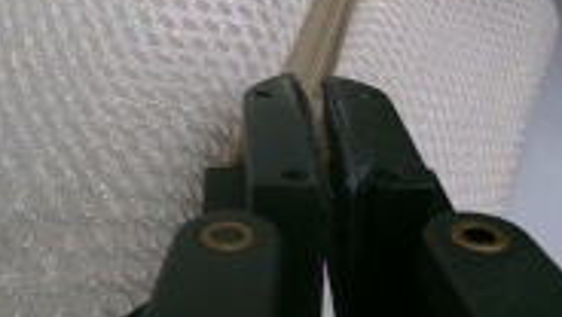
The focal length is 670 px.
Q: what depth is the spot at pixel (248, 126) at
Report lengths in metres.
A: Looks like 0.098 metres.
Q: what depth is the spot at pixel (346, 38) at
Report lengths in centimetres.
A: That's 16.7 centimetres.
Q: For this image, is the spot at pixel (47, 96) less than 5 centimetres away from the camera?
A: no
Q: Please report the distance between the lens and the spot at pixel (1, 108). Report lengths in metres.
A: Close to 0.113 metres.
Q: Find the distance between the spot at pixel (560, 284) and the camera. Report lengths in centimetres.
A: Around 6.7 centimetres.
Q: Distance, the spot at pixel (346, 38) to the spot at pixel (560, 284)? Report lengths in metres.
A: About 0.110 metres apart.
